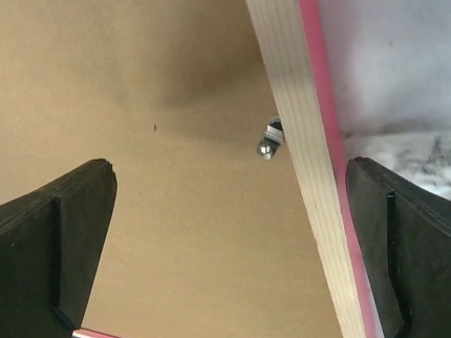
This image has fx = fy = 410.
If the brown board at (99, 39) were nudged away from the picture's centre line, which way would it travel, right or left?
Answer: left
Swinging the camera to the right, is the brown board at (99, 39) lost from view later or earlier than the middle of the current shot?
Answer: earlier
